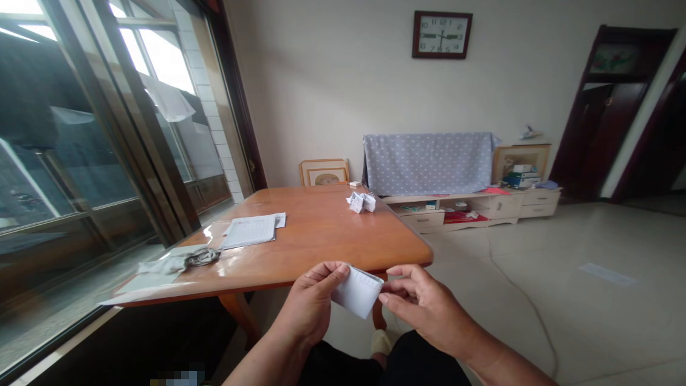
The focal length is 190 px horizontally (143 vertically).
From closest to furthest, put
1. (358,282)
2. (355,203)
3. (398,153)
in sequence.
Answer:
(358,282), (355,203), (398,153)

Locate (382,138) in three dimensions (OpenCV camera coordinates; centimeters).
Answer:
(36.7, -66.1, 172.3)

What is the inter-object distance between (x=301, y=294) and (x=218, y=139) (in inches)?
76.47

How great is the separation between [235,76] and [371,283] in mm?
1948

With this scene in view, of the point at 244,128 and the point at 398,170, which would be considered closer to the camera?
the point at 244,128

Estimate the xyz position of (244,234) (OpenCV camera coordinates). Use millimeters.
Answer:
(-351, 198, 730)

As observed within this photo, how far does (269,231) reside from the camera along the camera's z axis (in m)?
0.741

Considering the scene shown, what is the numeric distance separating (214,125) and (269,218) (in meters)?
1.339

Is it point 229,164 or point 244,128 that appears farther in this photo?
point 229,164

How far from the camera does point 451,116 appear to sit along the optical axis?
1.950 metres

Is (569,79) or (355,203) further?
(569,79)

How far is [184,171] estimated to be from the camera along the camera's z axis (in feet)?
10.910

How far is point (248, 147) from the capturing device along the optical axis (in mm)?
1644

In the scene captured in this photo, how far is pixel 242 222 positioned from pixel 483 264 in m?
1.732

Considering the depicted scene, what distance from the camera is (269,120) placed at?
1876mm

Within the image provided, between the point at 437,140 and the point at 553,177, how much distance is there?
99.29 inches

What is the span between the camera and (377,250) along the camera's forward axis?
1.838ft

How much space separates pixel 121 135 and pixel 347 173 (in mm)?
1516

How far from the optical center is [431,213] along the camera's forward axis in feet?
5.216

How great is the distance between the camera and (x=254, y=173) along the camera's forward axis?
1760 mm

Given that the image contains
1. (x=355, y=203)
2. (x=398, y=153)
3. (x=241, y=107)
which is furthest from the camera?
(x=398, y=153)

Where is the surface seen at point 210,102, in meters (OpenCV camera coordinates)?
(-0.982, -0.899, 1.519)

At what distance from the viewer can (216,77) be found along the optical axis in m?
1.388
